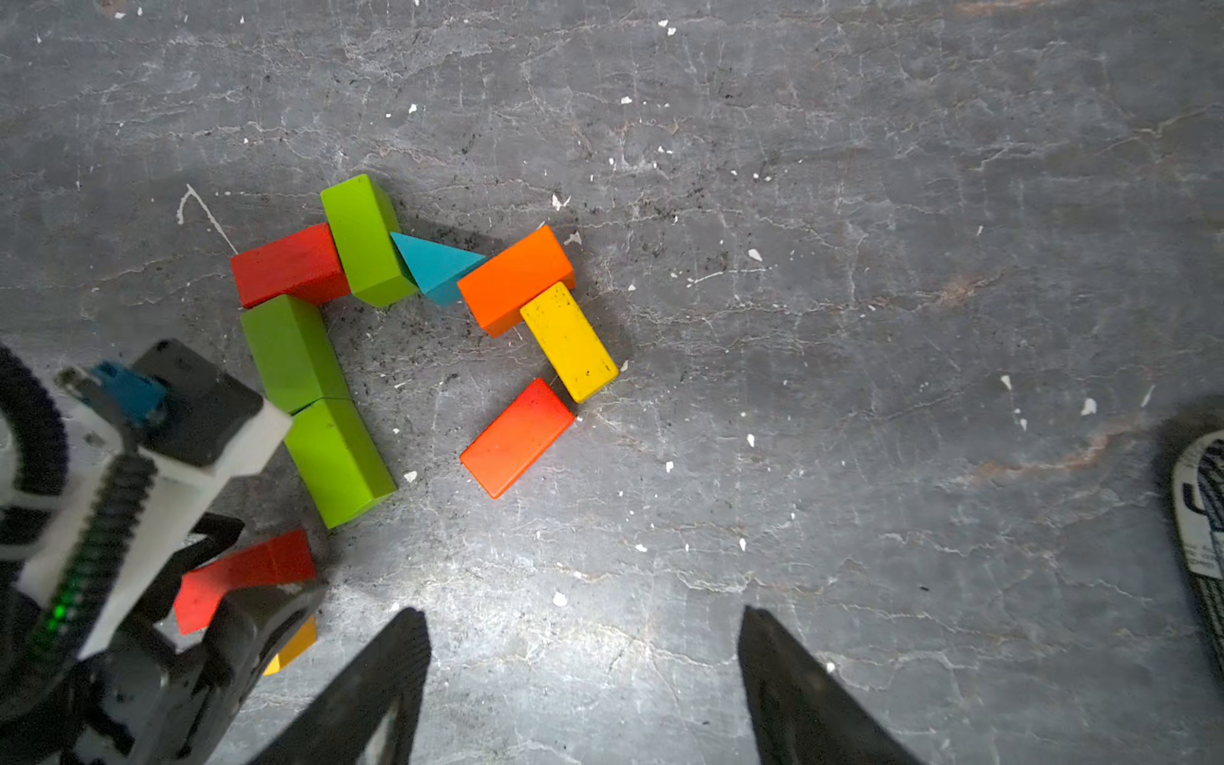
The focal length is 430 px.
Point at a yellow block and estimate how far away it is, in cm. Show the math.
Position in the image: (567, 338)
Opposite edges: (539, 295), (599, 389)
Size in the image = sqrt((599 - 539)^2 + (389 - 295)^2) = 112 px
Physical size ≈ 5.8 cm
Depth = focal length * physical size / size in the image = 430 * 5.8 / 112 = 22.3 cm
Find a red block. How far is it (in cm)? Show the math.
Position in the image: (291, 266)
Opposite edges: (239, 291), (338, 257)
Size in the image = sqrt((338 - 239)^2 + (291 - 257)^2) = 105 px
Physical size ≈ 5.9 cm
Depth = focal length * physical size / size in the image = 430 * 5.9 / 105 = 24.2 cm
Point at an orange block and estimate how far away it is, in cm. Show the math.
Position in the image: (507, 282)
Opposite edges: (472, 311), (564, 253)
Size in the image = sqrt((564 - 472)^2 + (311 - 253)^2) = 109 px
Physical size ≈ 5.9 cm
Depth = focal length * physical size / size in the image = 430 * 5.9 / 109 = 23.3 cm
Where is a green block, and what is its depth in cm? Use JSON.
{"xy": [359, 208], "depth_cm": 24.2}
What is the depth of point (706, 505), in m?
0.253
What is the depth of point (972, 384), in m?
0.253
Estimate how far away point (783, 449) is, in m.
0.254
